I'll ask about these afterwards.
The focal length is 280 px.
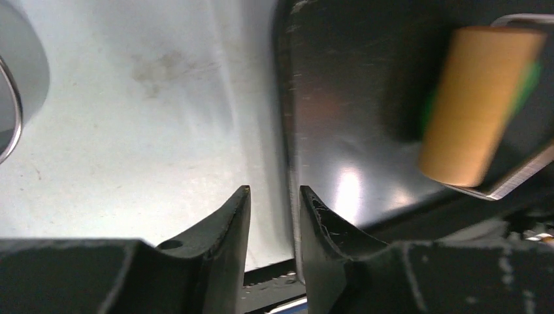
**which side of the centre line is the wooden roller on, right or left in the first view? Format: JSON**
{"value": "right"}

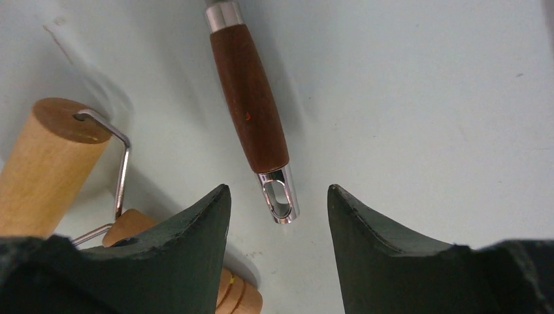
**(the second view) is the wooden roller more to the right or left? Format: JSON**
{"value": "left"}

